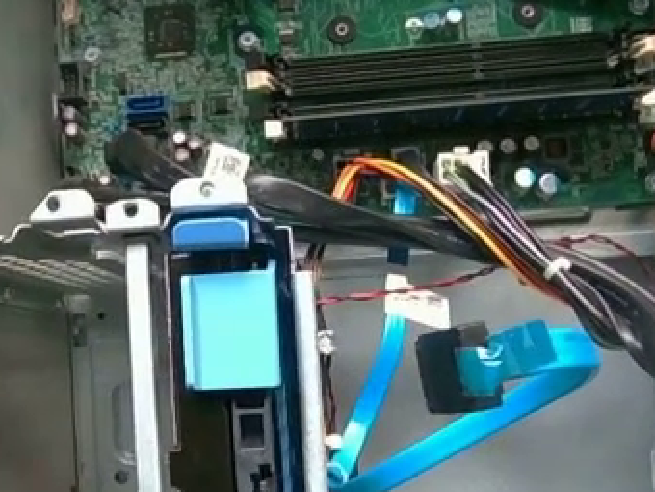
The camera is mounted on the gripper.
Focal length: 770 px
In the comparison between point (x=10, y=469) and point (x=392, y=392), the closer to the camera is point (x=10, y=469).
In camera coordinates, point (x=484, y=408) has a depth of 20.9 cm.
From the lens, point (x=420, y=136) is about 31.3 cm away.
